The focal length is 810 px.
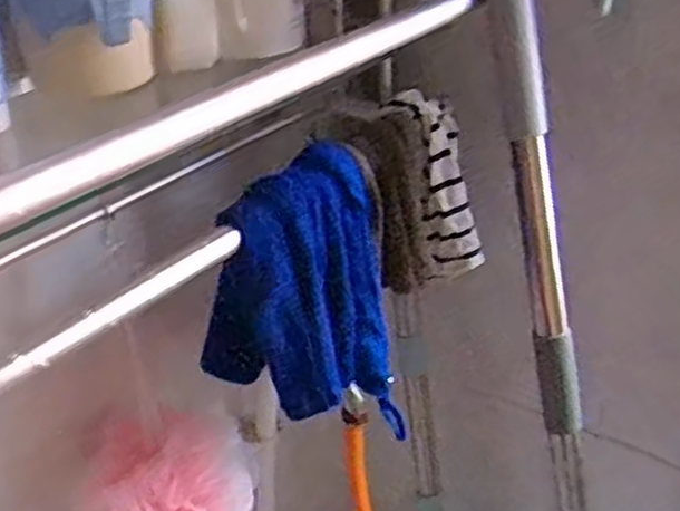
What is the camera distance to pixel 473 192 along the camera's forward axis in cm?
65.9

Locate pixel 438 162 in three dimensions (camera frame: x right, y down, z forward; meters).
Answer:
(0.076, -0.071, 0.634)

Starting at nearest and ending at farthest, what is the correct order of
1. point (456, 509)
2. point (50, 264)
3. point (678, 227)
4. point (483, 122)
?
point (50, 264) < point (483, 122) < point (678, 227) < point (456, 509)

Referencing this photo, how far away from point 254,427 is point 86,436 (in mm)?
250

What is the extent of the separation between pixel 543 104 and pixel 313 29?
0.204 metres

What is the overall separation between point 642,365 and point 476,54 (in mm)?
368

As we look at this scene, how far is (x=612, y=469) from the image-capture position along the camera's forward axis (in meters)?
0.793

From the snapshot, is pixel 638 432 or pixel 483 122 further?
pixel 638 432

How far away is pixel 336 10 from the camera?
0.636m

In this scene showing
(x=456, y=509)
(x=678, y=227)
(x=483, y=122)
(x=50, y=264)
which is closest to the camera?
(x=50, y=264)

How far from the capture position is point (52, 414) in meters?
0.566

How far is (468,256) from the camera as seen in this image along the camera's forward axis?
0.661 metres

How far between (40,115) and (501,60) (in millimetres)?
294

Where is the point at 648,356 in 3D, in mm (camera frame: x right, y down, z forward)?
(289, 95, 765)

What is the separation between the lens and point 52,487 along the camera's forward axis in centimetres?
56.7

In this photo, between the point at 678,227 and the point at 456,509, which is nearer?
the point at 678,227

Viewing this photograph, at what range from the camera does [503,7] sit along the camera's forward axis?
535 millimetres

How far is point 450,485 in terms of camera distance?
0.872 meters

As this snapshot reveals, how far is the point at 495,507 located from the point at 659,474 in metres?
0.179

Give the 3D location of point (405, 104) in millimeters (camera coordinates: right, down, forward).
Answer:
(48, -111, 611)

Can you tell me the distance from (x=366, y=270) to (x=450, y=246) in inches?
4.73

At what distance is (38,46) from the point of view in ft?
1.532

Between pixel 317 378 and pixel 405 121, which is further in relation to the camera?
pixel 405 121
